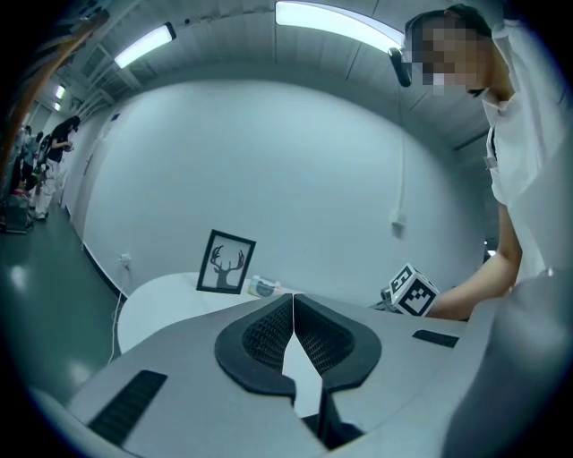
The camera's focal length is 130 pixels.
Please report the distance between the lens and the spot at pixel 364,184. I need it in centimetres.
75.6 centimeters.
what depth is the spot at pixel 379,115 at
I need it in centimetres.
82.1 centimeters.
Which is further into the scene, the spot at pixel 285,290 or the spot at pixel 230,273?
The spot at pixel 285,290.
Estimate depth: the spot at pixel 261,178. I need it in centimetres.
72.5 centimeters.
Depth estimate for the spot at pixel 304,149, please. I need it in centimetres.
75.2 centimeters.
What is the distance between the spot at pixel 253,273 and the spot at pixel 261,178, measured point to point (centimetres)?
52.1 centimeters.
